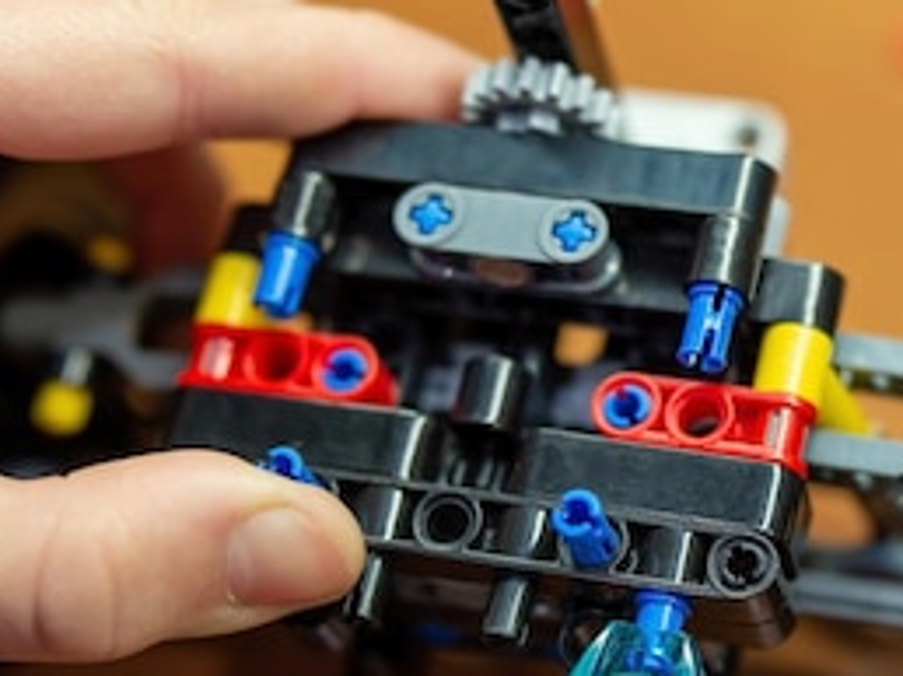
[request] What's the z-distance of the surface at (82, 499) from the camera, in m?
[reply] Approximately 0.267 m.
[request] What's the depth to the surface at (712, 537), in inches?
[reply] The depth is 10.9 in.
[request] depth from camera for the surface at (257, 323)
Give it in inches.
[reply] The camera is 11.7 in from the surface at (257, 323).
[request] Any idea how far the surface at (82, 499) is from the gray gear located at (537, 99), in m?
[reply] Looks like 0.068 m.
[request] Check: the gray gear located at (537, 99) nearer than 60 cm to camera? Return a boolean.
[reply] true
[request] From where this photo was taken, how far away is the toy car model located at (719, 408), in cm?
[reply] It's 28.3 cm away.
